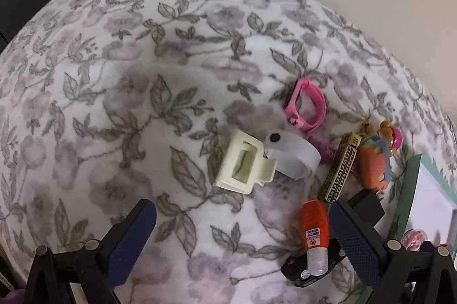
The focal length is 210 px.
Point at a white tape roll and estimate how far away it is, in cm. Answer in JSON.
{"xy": [299, 159], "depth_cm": 17.7}
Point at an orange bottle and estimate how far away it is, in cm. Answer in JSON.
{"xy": [313, 218], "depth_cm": 17.9}
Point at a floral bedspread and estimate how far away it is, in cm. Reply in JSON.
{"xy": [116, 100], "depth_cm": 21.1}
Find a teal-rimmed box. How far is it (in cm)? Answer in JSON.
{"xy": [397, 230], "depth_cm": 19.3}
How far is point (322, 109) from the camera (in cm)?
23.5
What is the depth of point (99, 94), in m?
0.21
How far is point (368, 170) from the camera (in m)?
0.20
